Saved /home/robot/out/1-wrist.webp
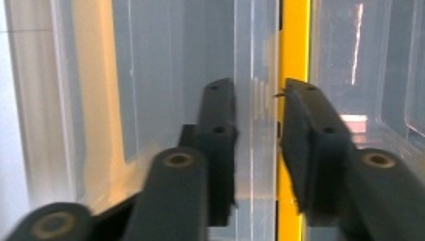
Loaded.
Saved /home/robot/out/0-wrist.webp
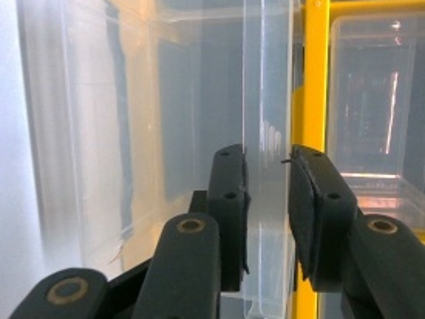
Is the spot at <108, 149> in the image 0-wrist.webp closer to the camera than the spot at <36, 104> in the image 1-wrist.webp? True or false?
false
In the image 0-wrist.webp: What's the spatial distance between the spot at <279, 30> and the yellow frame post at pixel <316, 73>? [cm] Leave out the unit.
9.2
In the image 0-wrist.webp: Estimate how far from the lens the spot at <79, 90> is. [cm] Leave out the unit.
17.5
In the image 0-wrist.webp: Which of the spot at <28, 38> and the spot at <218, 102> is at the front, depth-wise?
spot at <28, 38>
